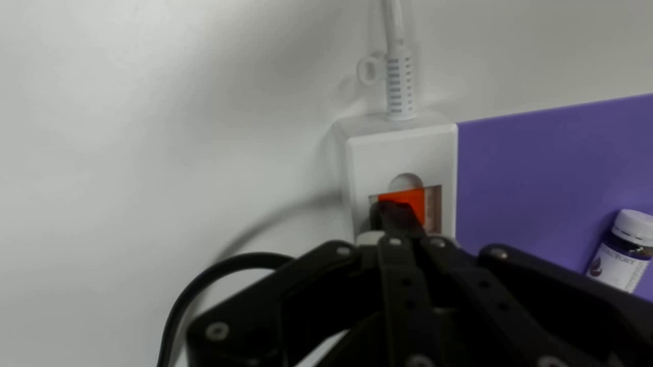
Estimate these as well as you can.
camera to the orange-red switch at 417,201 longer than camera to point 129,205? Yes or no?
no
I'm wondering how far point 498,158 is from point 129,205.
202 mm
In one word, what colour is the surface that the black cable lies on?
White
Can you estimate how far point 571,66 is from the orange-red switch at 417,201?
114 mm
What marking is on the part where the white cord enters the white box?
Rows of small grooves or slots
Camera-to-point 498,158 range?
209 mm
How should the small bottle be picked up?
Grip it gently around its body and keep the cap closed.
